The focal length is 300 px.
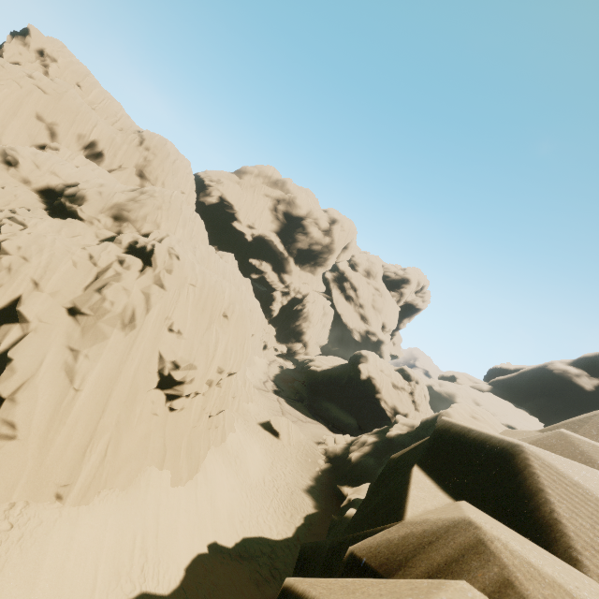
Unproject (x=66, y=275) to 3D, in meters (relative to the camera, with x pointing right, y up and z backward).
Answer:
(-11.46, 1.18, -14.76)

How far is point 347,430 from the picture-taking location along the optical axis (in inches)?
1604

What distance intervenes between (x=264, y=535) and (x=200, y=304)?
13.6 meters

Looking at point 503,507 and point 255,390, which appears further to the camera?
point 255,390

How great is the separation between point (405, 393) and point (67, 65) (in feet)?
211

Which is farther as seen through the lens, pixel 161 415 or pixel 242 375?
pixel 242 375

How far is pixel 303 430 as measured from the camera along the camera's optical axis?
34.1 metres

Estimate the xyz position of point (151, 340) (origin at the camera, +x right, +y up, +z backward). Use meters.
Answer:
(-7.40, -2.03, -14.95)

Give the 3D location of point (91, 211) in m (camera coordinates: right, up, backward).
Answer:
(-14.58, 6.19, -20.97)

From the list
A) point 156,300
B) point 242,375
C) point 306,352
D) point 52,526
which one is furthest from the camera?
point 306,352

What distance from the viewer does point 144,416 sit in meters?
14.3

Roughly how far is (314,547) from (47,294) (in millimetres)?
16809

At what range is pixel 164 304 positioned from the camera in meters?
15.5

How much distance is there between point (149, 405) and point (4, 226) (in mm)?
12089

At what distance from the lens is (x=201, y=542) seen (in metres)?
13.4

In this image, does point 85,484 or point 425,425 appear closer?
point 85,484

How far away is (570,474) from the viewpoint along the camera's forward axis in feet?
4.97

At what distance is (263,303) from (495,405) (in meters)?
61.1

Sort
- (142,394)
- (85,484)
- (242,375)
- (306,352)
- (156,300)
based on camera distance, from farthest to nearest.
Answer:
1. (306,352)
2. (242,375)
3. (156,300)
4. (142,394)
5. (85,484)

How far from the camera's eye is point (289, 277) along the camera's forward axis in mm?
66688

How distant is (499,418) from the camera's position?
216ft

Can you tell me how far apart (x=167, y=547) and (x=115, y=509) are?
2589 millimetres

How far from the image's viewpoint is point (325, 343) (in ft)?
257
